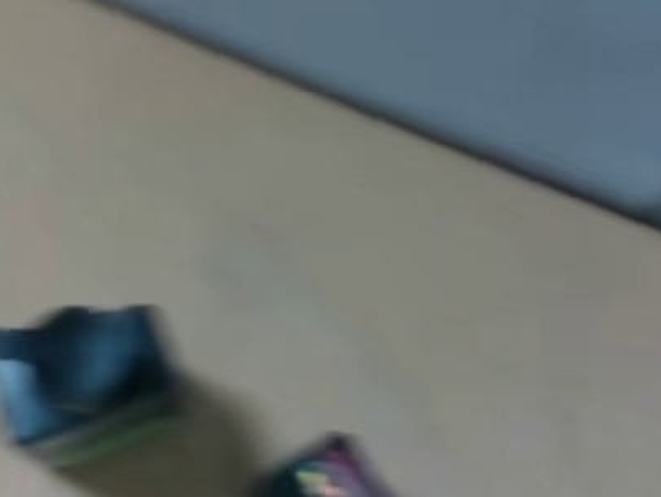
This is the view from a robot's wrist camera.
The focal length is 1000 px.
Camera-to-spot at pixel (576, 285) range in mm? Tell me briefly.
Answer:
Roughly 487 millimeters from the viewpoint.
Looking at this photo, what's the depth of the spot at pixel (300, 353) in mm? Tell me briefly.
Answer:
Roughly 462 millimeters.
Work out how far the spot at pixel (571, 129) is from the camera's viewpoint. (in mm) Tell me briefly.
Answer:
Estimated at 479 millimeters.
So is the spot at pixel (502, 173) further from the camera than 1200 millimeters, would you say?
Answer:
no
